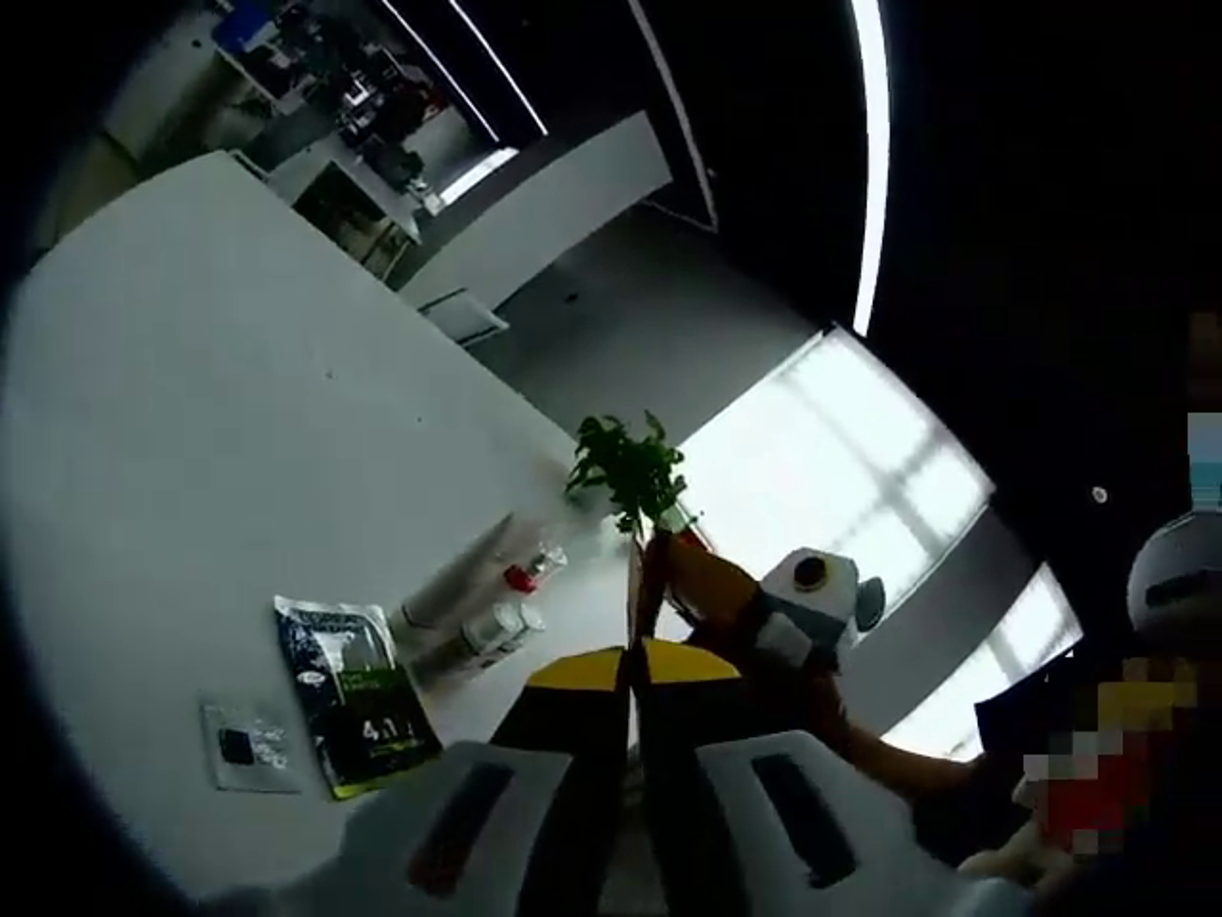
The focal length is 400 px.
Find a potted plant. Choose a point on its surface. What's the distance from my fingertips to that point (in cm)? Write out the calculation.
Where the fingertips would meet: pixel (612, 612), depth ≈ 12.4 cm
Potted plant: pixel (634, 469), depth ≈ 111.6 cm
Forward = object depth − fingertip depth = 111.6 − 12.4 = 99.2 cm
Right of the fingertips ≈ 4.4 cm
Down from the fingertips ≈ -1.7 cm
Distance = √(forward² + right² + down²) = √(99.2² + 4.4² + (-1.7)²) = 99.3 cm
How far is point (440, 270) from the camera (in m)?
2.455
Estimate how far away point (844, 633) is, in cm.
20.5
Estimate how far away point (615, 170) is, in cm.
254.4
